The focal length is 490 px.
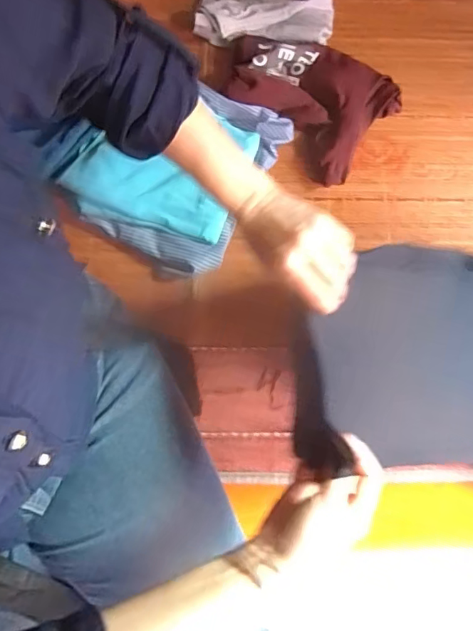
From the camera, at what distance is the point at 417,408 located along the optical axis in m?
0.530

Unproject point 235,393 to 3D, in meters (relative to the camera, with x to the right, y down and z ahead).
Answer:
(0.003, 0.089, 0.630)

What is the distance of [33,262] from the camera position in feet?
0.853

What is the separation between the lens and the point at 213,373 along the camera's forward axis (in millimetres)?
637

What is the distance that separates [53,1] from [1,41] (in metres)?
0.074

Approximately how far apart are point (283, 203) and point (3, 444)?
28.9 centimetres

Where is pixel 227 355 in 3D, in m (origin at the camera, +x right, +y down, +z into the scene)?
(-0.007, 0.044, 0.641)

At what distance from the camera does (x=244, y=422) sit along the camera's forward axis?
62.0cm

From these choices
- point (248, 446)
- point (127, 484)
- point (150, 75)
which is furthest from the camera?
point (248, 446)

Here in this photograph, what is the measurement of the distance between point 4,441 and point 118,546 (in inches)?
11.11

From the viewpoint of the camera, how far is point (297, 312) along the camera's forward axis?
22.95 inches

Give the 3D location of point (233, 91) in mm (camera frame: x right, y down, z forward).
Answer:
(-3, -307, 626)

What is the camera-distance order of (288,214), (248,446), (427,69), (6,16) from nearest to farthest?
(6,16)
(288,214)
(248,446)
(427,69)

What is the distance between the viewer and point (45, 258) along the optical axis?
0.876 feet

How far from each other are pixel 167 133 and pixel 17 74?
154 millimetres

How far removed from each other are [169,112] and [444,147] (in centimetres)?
46.0

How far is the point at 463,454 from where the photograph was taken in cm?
52.8

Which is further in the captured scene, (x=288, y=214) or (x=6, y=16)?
(x=288, y=214)

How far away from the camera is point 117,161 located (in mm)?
637

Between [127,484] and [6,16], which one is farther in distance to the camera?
[127,484]

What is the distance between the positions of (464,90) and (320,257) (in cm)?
48.0

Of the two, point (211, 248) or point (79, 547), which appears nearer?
point (79, 547)

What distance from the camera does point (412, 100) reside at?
68.1 centimetres
